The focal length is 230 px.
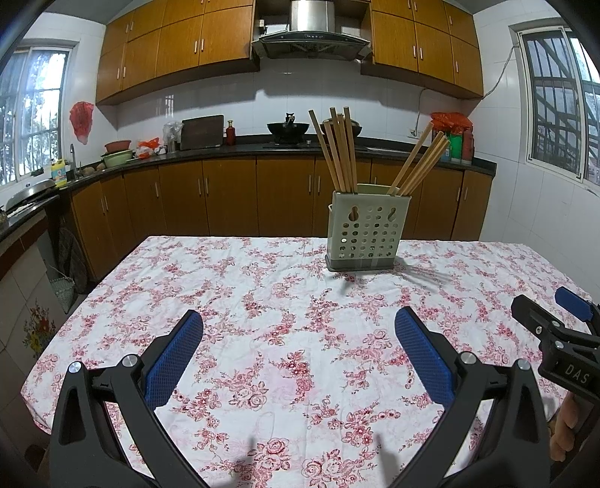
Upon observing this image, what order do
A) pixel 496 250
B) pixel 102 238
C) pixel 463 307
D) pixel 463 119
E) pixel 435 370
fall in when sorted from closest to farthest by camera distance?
pixel 435 370
pixel 463 307
pixel 496 250
pixel 102 238
pixel 463 119

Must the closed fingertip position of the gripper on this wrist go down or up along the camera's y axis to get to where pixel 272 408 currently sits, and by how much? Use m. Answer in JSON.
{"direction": "down", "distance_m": 0.127}

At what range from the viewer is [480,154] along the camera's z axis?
1.549m

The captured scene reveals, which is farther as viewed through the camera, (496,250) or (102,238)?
(102,238)

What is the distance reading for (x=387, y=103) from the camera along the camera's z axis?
5.659ft

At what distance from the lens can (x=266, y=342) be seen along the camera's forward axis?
265mm

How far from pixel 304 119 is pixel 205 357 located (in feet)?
6.550

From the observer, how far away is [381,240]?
1.298ft

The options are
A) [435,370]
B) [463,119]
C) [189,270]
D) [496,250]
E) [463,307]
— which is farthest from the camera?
[463,119]

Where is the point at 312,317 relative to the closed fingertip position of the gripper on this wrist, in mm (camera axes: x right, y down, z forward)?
(18, 67, 177)

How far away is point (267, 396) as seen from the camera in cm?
19.7

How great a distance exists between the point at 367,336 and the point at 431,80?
2.133m

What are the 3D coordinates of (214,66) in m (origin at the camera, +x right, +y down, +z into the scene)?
(-0.674, -1.408, 1.351)

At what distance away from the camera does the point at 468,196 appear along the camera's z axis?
150.0 cm

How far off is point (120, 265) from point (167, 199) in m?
1.342

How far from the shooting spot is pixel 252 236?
166.4cm

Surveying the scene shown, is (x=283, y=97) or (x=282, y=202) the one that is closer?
(x=282, y=202)

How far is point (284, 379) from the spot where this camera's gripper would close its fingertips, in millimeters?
142

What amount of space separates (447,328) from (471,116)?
2.384 meters

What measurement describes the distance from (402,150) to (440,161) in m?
0.548

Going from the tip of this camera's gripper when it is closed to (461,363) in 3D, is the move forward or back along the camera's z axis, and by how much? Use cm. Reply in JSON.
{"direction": "back", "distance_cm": 7.2}

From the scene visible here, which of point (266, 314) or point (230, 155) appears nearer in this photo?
point (266, 314)

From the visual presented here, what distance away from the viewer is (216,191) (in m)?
1.512

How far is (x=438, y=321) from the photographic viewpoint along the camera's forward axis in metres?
0.286

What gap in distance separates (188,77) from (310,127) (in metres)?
1.216

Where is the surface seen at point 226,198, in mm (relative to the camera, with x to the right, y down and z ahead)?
(-508, -315, 1536)

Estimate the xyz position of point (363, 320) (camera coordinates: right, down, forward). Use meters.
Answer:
(0.089, 0.106, 0.301)
